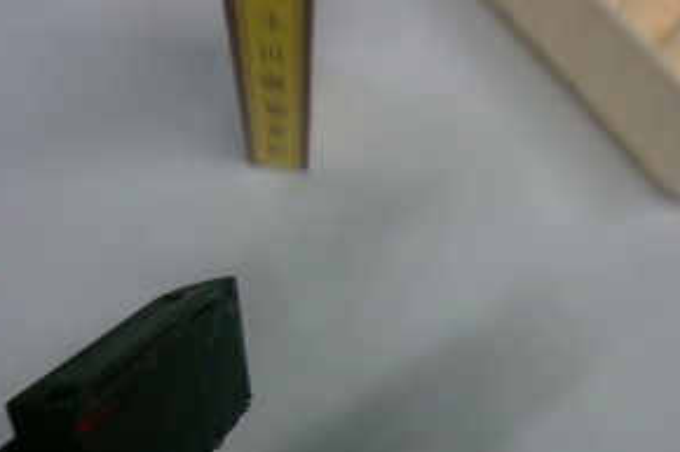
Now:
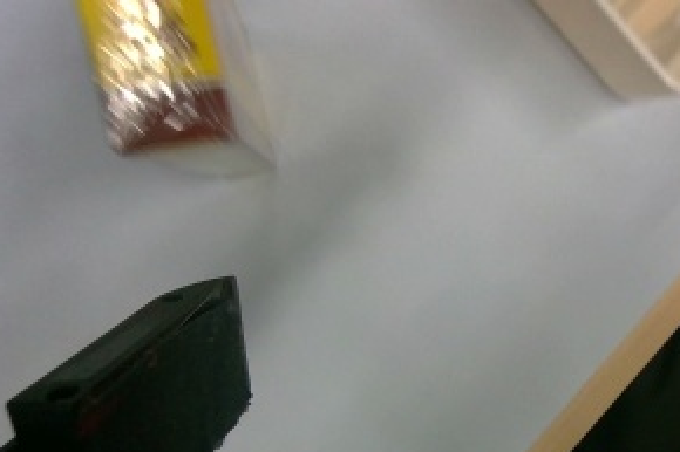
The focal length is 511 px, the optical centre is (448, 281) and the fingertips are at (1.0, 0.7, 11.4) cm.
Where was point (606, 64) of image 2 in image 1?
[657, 153]
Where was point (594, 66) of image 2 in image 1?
[643, 159]
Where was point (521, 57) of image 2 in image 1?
[570, 148]
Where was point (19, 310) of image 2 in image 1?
out of view
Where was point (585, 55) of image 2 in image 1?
[633, 151]
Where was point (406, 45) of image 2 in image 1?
[463, 112]
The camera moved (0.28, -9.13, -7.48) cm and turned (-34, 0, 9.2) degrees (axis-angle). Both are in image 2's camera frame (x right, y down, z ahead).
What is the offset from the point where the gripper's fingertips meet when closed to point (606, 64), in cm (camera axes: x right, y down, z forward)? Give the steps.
Same point in image 1: (657, 153)
Lens distortion: small
Corrected for the turn = (657, 153) rotated by (34, 0, -9.2) degrees = (692, -346)
Parallax in y = -346 - 64 = -410 px
Pixels from centre = -346 - 281 = -627 px
Depth = (focal length × move down - pixels from centre × move ahead) / parallax = (511 × (-9.13) - (-627) × (-7.48)) / (-410) = (-4665.43 - 4689.96) / (-410) = -9355.39 / (-410) = 22.8 cm
Right of the camera = (x - centre x) × depth / focal length = (606 - 448) × 22.8 / 511 = 7.0 cm
Down from the camera = (y - centre y) × depth / focal length = (64 - 281) × 22.8 / 511 = -9.7 cm
From the fingertips = (right, down, depth) - fingertips = (7.0, -9.7, 22.8) - (1.0, 0.7, 11.4) = (6.0, -10.4, 11.4) cm
Between the fingers? no
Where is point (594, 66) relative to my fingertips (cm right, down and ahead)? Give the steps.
Same point in image 1: (643, 159)
Lens distortion: small
Corrected for the turn = (643, 159) rotated by (34, 0, -9.2) degrees = (670, -328)
Parallax in y = -328 - 66 = -394 px
Pixels from centre = -328 - 281 = -609 px
Depth = (focal length × move down - pixels from centre × move ahead) / parallax = (511 × (-9.13) - (-609) × (-7.48)) / (-394) = (-4665.43 - 4555.32) / (-394) = -9220.75 / (-394) = 23.4 cm
Right of the camera = (x - centre x) × depth / focal length = (594 - 448) × 23.4 / 511 = 6.7 cm
Down from the camera = (y - centre y) × depth / focal length = (66 - 281) × 23.4 / 511 = -9.8 cm
From the fingertips = (right, down, depth) - fingertips = (6.7, -9.8, 23.4) - (1.0, 0.7, 11.4) = (5.7, -10.5, 12.0) cm
Between the fingers? no
